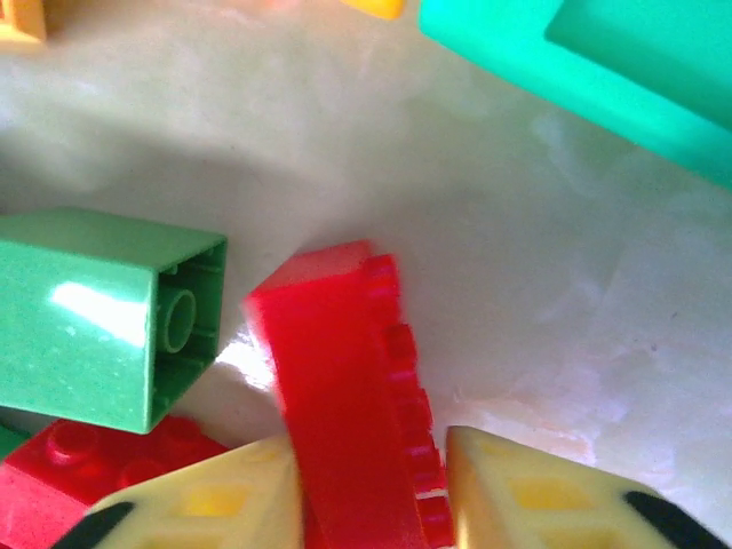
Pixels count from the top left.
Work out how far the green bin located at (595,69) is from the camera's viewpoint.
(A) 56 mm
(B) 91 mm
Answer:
A
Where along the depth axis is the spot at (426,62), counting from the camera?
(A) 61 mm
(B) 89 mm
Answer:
B
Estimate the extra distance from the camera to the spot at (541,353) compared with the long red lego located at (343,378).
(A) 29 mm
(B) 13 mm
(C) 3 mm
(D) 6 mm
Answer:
A
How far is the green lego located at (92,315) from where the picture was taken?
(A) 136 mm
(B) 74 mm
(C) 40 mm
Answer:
B
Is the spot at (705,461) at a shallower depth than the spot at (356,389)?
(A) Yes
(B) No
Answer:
B
